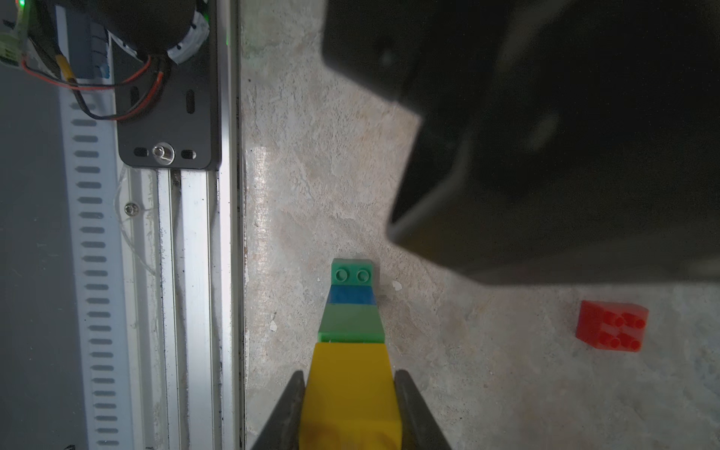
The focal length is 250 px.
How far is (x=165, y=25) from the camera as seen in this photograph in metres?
0.155

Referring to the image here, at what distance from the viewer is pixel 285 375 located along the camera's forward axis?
0.223 m

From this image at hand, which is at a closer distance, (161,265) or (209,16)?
(209,16)

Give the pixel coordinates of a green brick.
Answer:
[350,323]

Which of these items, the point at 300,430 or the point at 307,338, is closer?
the point at 300,430

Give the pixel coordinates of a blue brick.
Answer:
(351, 294)

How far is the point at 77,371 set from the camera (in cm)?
21.8

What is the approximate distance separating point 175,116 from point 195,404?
22.5 cm

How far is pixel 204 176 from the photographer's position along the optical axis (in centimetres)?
20.1

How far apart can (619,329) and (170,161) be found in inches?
14.43

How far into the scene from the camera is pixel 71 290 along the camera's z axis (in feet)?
0.687

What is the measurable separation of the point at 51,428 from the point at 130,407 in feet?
0.239

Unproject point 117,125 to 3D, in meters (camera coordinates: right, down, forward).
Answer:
(-0.173, -0.075, 0.187)

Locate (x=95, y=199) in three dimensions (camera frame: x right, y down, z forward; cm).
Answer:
(-20.3, -2.6, 20.1)

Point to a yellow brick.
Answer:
[350,386]

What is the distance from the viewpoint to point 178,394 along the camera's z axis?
0.731 feet

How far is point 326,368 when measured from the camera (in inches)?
3.64

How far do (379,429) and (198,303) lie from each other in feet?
0.647

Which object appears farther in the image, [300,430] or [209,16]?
[209,16]

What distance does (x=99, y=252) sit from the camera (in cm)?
20.6
